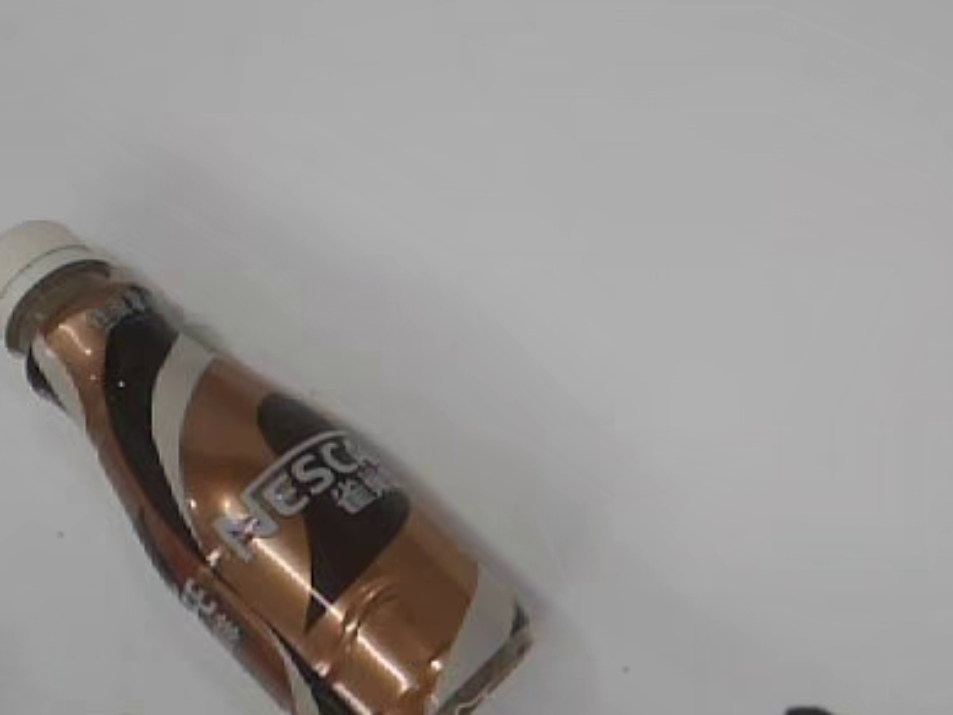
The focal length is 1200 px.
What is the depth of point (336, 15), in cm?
33.7
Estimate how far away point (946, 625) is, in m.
0.307
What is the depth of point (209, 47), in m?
0.339
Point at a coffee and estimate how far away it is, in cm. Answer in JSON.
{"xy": [275, 532], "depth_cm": 26.7}
